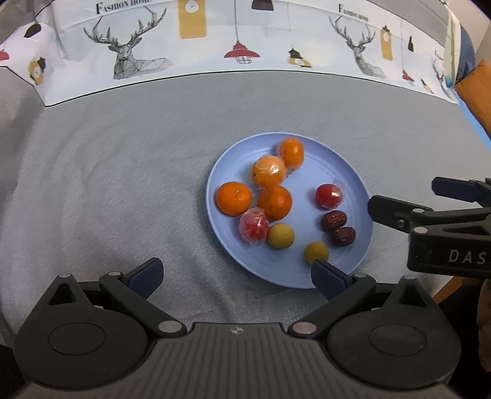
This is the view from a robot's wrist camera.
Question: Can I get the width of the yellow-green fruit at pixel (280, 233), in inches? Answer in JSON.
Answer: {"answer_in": 1.1}

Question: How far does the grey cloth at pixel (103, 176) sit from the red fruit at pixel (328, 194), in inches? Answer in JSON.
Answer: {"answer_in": 11.0}

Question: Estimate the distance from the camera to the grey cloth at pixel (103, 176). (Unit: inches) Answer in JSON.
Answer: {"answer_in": 10.1}

